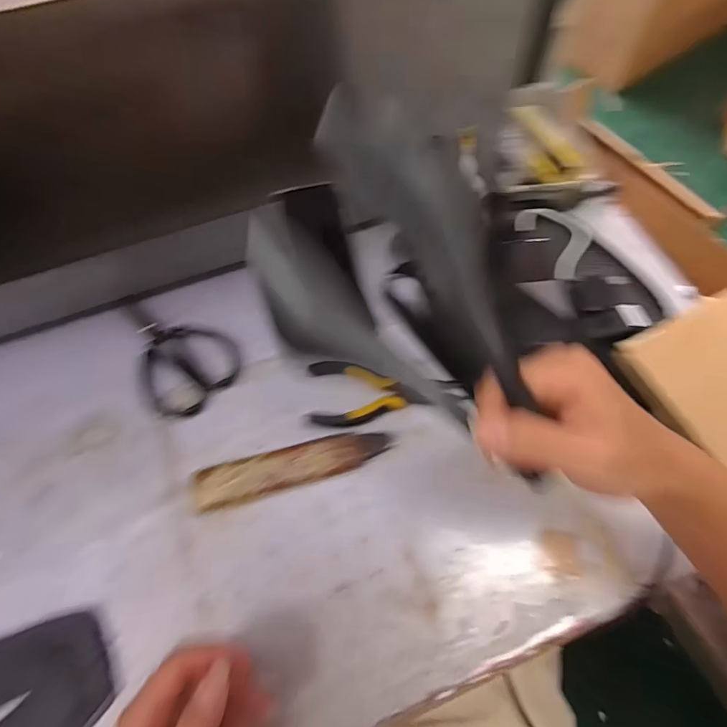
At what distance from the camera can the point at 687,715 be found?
95.0cm

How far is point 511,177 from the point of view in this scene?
52.3 cm

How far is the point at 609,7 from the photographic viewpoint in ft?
5.096

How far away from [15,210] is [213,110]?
15.68 inches

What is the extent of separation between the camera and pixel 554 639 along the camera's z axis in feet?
1.169

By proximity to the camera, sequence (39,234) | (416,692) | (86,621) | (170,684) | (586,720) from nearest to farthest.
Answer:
(170,684) < (416,692) < (86,621) < (39,234) < (586,720)

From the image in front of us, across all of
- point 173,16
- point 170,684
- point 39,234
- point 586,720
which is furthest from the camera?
point 586,720

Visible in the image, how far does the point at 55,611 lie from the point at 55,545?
56 mm

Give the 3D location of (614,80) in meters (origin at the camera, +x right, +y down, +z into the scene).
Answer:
(1.023, -1.152, 1.711)

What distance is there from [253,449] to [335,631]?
178 millimetres

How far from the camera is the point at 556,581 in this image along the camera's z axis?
1.248ft

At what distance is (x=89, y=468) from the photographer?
0.449 metres

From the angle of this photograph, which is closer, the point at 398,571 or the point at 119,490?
the point at 398,571

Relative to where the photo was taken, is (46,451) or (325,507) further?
(46,451)

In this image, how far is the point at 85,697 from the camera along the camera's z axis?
372 mm

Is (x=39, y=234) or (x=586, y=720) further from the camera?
(x=586, y=720)

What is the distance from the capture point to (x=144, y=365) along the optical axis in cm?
48.1

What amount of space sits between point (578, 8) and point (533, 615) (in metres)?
2.130

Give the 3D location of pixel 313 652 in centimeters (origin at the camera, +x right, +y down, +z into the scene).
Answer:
(-3.9, 23.4, 37.0)

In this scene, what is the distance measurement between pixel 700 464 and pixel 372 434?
26.1 centimetres

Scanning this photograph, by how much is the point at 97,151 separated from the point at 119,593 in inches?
22.02

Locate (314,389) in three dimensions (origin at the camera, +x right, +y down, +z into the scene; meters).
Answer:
(-0.050, 0.027, 0.462)

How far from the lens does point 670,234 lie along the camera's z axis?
960 millimetres
